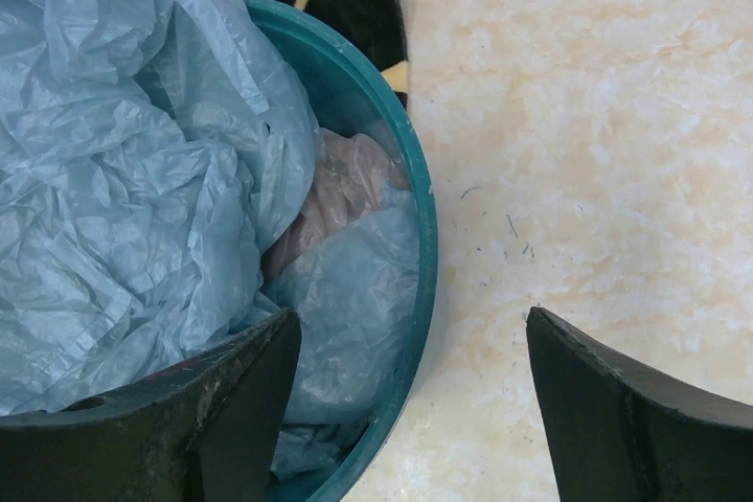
Quick one: lateral offset from the jaws to the teal bucket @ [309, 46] (inches)? Leave out the unit. Count left as positive. 1.8
Are the gripper fingertips closer than 3 in to the trash bag @ [142, 196]? Reply YES or NO. NO
How far must the end effector move forward until its tips are level with the teal bucket (inches)? Leave out the unit. 4.4
